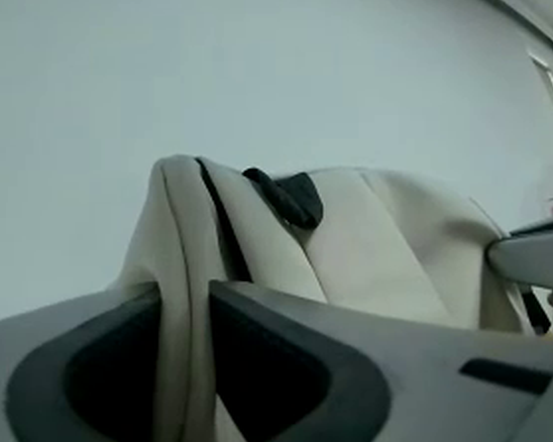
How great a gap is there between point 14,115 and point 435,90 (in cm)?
136.6

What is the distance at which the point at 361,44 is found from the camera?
940 millimetres

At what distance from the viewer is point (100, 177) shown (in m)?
0.502

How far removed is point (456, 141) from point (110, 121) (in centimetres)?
116.7

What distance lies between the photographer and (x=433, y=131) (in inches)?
40.04

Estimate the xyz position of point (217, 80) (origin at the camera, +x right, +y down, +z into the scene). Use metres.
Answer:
(-0.131, -0.335, 0.654)

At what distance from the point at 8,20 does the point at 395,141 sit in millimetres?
1126

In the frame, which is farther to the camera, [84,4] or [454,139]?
[454,139]

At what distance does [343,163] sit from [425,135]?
40.4 cm

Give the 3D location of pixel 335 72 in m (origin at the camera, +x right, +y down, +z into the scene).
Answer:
(0.198, -0.432, 0.848)

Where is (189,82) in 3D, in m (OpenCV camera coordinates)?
(-0.192, -0.318, 0.618)

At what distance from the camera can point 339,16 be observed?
92.4cm

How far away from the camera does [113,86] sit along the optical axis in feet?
1.739

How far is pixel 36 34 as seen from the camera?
17.49 inches

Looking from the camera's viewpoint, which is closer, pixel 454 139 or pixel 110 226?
pixel 110 226

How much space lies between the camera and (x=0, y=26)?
0.398m

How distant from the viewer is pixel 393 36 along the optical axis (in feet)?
3.442

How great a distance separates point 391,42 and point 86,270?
1.232 metres

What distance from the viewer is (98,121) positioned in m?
0.507

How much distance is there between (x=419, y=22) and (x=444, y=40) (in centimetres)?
18.0
